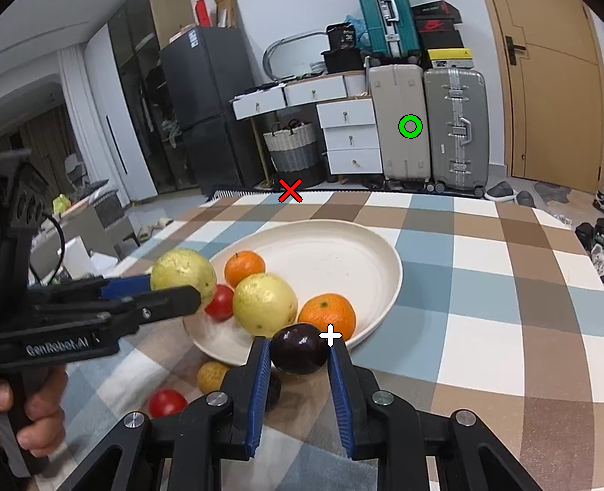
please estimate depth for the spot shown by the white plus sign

The spot shown by the white plus sign sits 0.173 m from the camera.

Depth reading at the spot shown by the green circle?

The camera sees the spot shown by the green circle at a depth of 1.508 m.

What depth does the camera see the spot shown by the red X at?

The range from the camera to the spot shown by the red X is 2.119 m.

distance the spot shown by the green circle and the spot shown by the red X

The spot shown by the green circle and the spot shown by the red X are 1.015 m apart.

